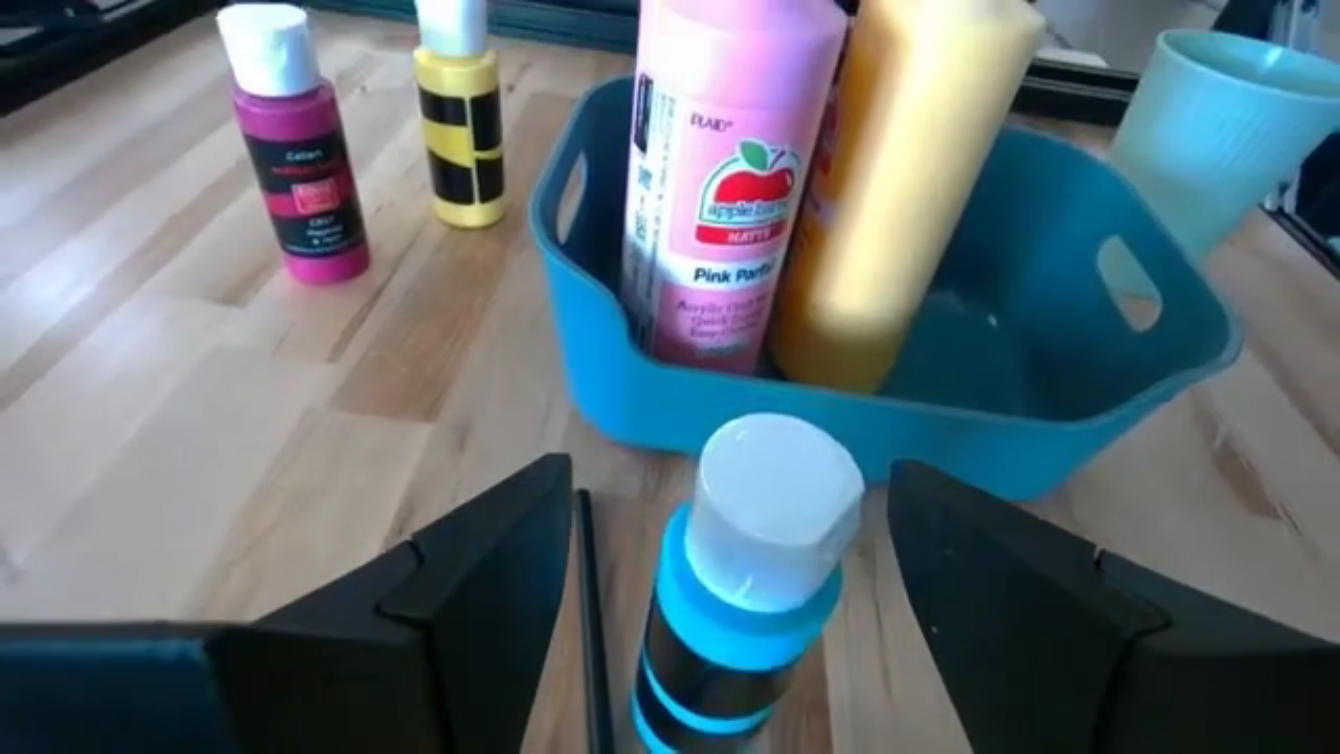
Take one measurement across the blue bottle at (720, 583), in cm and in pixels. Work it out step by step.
True size ≈ 3.0 cm
Edges: (659, 568), (829, 612)
Size in the image = √((829 - 659)² + (612 - 568)²) = 176 px
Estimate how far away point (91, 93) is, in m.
0.372
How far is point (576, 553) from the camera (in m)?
0.204
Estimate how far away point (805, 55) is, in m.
0.152
